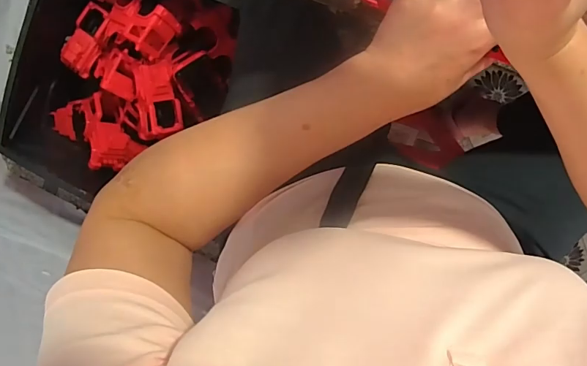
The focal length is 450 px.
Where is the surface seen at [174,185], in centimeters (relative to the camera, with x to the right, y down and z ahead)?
(-7.9, 0.3, 29.6)

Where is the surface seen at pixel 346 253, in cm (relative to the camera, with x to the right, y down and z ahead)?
(2.9, 4.0, 25.5)

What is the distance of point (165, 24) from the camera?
761mm

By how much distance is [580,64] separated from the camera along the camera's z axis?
176 millimetres

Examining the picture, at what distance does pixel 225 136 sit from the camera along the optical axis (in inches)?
12.02

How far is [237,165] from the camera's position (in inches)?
11.81

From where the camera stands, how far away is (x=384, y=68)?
293mm

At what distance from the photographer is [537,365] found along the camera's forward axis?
0.191 metres

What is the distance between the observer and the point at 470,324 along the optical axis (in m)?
0.212

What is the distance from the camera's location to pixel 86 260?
0.264m

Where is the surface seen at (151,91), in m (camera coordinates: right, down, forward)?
(-0.277, -0.164, 0.826)

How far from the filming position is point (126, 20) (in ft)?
2.519
